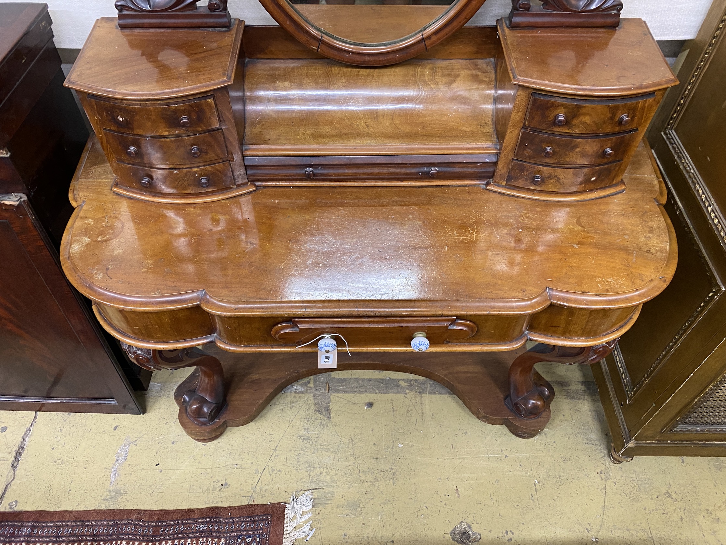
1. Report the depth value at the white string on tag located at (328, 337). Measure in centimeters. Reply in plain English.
The white string on tag located at (328, 337) has a depth from the camera of 145.8 cm.
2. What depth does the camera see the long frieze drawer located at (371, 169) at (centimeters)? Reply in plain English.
The camera is separated from the long frieze drawer located at (371, 169) by 155.9 cm.
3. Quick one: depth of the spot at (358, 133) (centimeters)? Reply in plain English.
From the viewpoint of this photo, the spot at (358, 133) is 155.3 cm away.
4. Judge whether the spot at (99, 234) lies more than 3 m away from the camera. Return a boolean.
False
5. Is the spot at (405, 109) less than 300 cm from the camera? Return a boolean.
True
